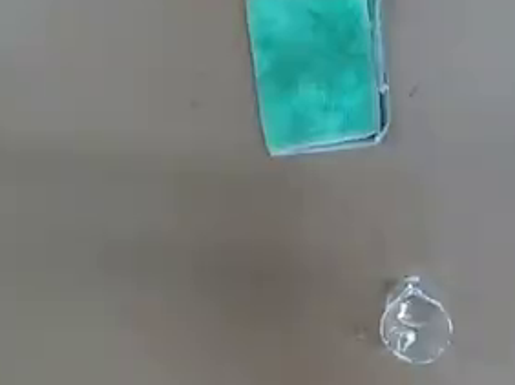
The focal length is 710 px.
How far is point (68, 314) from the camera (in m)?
0.688
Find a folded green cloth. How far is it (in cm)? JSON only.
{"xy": [315, 70], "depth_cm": 62.7}
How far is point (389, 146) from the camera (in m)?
0.645
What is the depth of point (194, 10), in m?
0.646
